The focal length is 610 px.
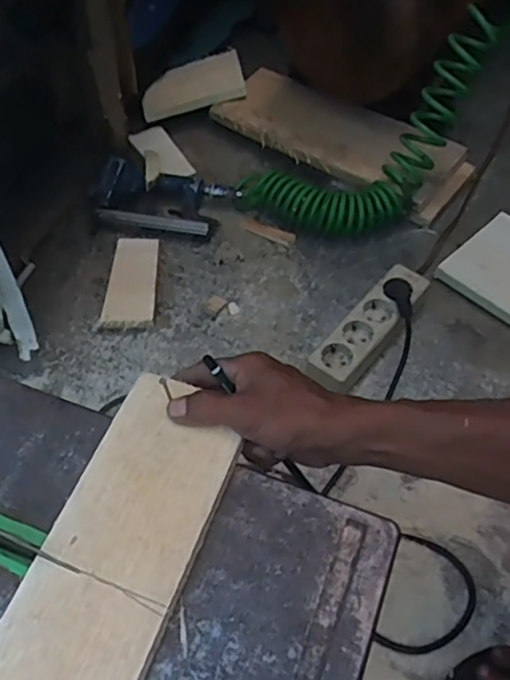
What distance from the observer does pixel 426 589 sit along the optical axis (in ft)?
2.015

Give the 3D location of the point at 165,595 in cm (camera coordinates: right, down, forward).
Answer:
(-5.7, 16.2, 38.6)

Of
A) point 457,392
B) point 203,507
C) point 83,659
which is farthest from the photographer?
point 457,392

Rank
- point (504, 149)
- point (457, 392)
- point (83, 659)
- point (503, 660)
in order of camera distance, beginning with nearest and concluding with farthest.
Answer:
point (83, 659) → point (503, 660) → point (457, 392) → point (504, 149)

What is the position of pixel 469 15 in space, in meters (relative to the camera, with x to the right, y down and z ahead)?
(0.260, -0.394, 0.747)

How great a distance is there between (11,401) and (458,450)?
1.119ft

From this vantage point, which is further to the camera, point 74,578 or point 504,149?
point 504,149

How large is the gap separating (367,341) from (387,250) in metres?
0.182

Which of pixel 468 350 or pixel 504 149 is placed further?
pixel 504 149

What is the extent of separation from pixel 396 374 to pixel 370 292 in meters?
0.109

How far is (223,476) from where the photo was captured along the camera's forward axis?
16.82 inches

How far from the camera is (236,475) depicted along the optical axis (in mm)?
446

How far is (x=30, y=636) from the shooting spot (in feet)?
1.227

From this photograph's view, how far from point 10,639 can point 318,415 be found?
0.241 m

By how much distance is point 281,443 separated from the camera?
430 millimetres

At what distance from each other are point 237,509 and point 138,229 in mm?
571

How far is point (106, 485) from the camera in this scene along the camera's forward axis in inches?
16.82

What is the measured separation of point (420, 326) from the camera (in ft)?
2.592

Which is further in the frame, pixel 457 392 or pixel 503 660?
pixel 457 392

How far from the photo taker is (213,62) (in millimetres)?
1036

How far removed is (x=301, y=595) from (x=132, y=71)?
84.7 centimetres

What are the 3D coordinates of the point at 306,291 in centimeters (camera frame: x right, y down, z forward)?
(7.0, -6.7, 83.6)

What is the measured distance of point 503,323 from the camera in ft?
2.547
